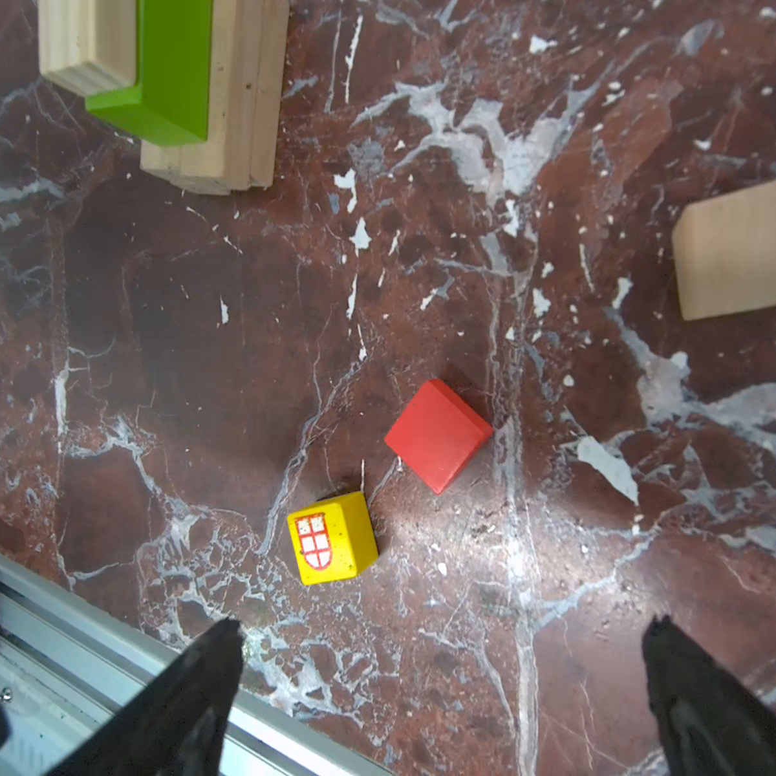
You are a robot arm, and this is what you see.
Q1. Which way across the photo must the tan wedge-like block @ <740, 244> be dragged so that it reaches the lime-green bar? Choose right or left.
A. left
B. right
A1. A. left

Q2. Which is it in the photo: is the red cube @ <438, 434> to the left or to the right of the lime-green bar?
A. right
B. left
A2. A. right

Q3. Versus the yellow patterned cube @ <332, 537>, is the tan wedge-like block @ <740, 244> further right or further left in the image?
A. left
B. right
A3. B. right

Q4. In the displayed image, does the lime-green bar lie down or up relative to the red cube @ <438, 434>?
A. down
B. up
A4. B. up

Q5. Given a 6.9cm finger opening, is the yellow patterned cube @ <332, 537> too wide?
A. Yes
B. No
A5. B. No

Q6. Image-space vertical direction of the tan wedge-like block @ <740, 244> relative to the lime-green bar: up or down?
A. down
B. up
A6. A. down

